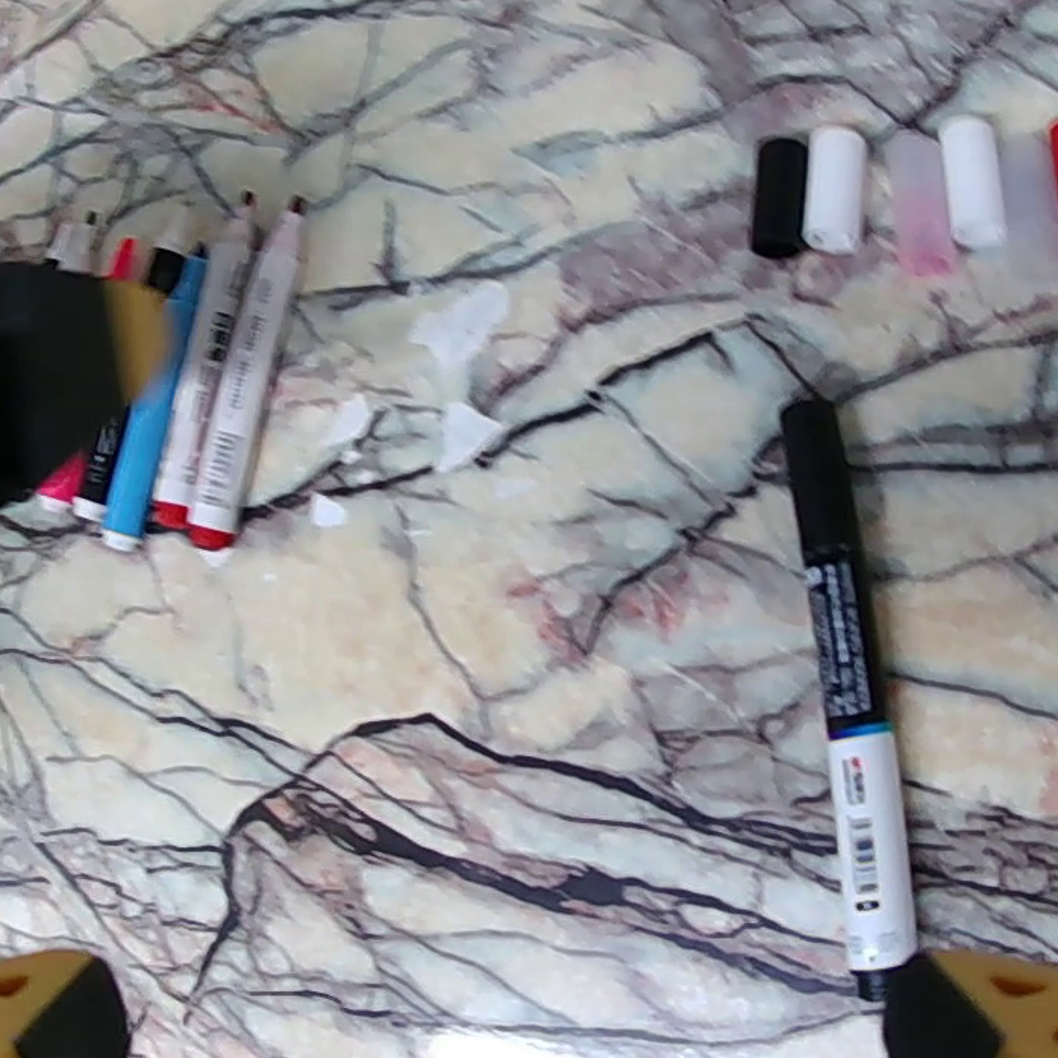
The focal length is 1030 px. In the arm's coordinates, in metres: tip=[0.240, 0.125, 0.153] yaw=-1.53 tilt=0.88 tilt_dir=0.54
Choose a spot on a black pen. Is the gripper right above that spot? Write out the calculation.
Black pen: at (848, 702)
Where the gripper would land: (846, 804)
Offset right in the picture ≈ 0.001 m
Offset up in the picture ≈ 0.024 m
Picture right, in the arm's axes = (cos(yaw), sin(yaw)) = (cos(-1.53), sin(-1.53)) = (0.041, -0.999)
Picture up, in the arm's axes = (-sin(yaw), cos(yaw)) = (0.999, 0.041)
Move = offset right * picture right + offset up * picture up = 0.001 * (0.041, -0.999) + 0.024 * (0.999, 0.041) = (0.024, 0.000) m
Target = tip + move = (0.240, 0.125) + (0.024, 0.000) = (0.264, 0.125) m
Length of the move = sqrt(0.024^2 + 0.000^2) = 0.024 m
Lined up (within 0.02 m)? 0.024 >= 0.02, so no
